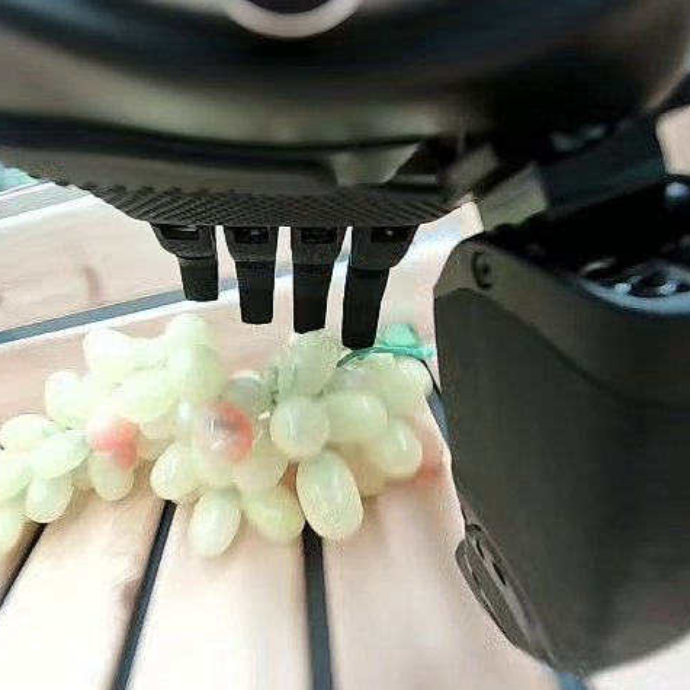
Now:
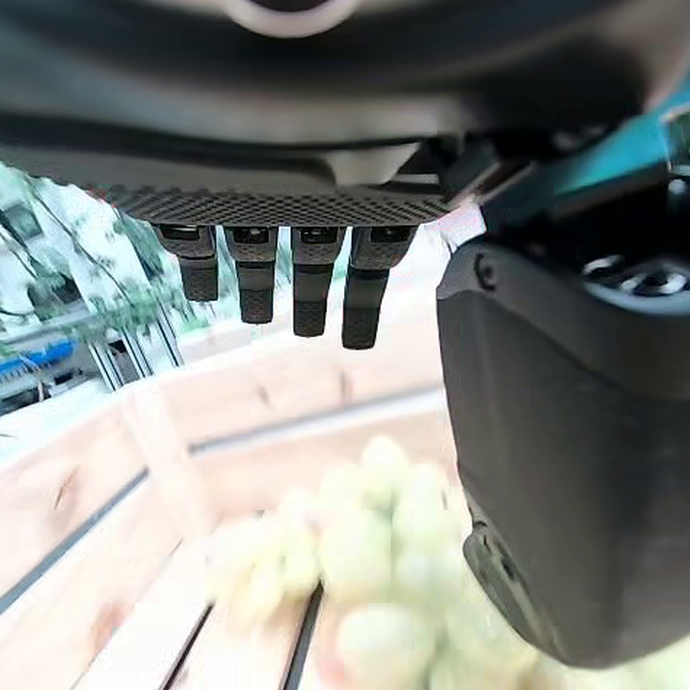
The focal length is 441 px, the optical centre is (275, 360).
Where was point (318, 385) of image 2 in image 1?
[62, 283]
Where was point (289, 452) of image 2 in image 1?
[37, 359]
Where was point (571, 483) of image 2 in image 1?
on the gripper
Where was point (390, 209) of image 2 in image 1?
on the gripper
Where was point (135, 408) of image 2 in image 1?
out of view
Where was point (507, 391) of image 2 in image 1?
on the gripper
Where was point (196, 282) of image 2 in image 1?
on the gripper
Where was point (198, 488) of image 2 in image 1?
out of view
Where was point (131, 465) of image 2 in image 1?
out of view
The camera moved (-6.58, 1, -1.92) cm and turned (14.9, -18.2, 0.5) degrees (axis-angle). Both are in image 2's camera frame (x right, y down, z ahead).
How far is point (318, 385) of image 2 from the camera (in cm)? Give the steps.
In image 1: (62, 283)
Lens distortion: small
Corrected for the turn = (62, 283) rotated by (-14.9, 18.2, -0.5) degrees = (218, 402)
Parallax in x = 218 - 318 = -100 px
Pixels from centre = 218 - 275 = -57 px
Depth = (focal length × move right - pixels from centre × move ahead) / parallax = (441 × (-6.58) - (-57) × (-1.92)) / (-100) = (-2901.78 - 109.44) / (-100) = -3011.22 / (-100) = 30.1 cm
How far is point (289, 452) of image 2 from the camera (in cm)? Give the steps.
In image 1: (37, 359)
Lens distortion: small
Corrected for the turn = (37, 359) rotated by (-14.9, 18.2, -0.5) degrees = (192, 472)
Parallax in x = 192 - 289 = -97 px
Pixels from centre = 192 - 275 = -83 px
Depth = (focal length × move right - pixels from centre × move ahead) / parallax = (441 × (-6.58) - (-83) × (-1.92)) / (-97) = (-2901.78 - 159.36) / (-97) = -3061.14 / (-97) = 31.6 cm
